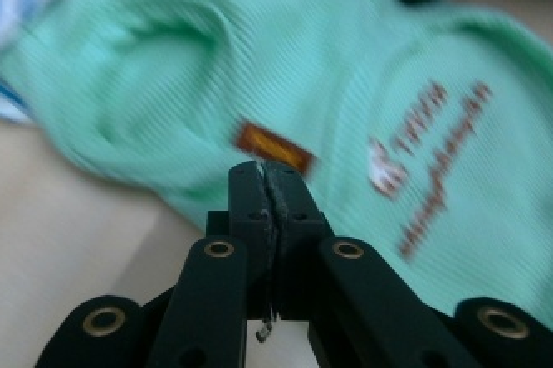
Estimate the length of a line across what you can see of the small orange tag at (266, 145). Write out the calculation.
Physical size ≈ 2.5 cm
Opposite edges: (237, 132), (311, 165)
Size in pixels = sqrt((311 - 237)^2 + (165 - 132)^2) = 81 px
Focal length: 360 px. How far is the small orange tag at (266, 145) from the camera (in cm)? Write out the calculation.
Distance = focal length * physical size / size in pixels = 360 * 2.5 / 81 = 11.1 cm
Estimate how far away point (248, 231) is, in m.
0.077
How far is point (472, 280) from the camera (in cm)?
11.0
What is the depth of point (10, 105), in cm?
13.1
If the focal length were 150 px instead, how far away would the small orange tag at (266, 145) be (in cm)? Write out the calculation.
Distance = focal length * physical size / size in pixels = 150 * 2.5 / 81 = 4.6 cm
